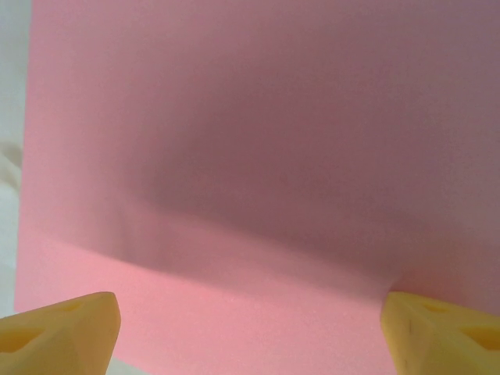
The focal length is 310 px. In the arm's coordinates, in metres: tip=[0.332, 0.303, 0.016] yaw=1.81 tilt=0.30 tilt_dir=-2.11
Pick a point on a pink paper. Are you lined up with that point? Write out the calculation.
Pink paper: at (245, 167)
Spot straight below the gripper: (256, 295)
Offset right in the picture ≈ -0.003 m
Offset up in the picture ≈ 0.042 m
Picture right, in the arm's axes = (cos(yaw), sin(yaw)) = (cos(1.81), sin(1.81)) = (-0.237, 0.972)
Picture up, in the arm's axes = (-sin(yaw), cos(yaw)) = (-0.972, -0.237)
Move = offset right * picture right + offset up * picture up = -0.003 * (-0.237, 0.972) + 0.042 * (-0.972, -0.237) = (-0.040, -0.013) m
Goal = tip + move = (0.332, 0.303) + (-0.040, -0.013) = (0.292, 0.290) m
Distance to move = sqrt((-0.040)^2 + (-0.013)^2) = 0.042 m
Lined up (within 0.02 m)? 0.042 >= 0.02, so no
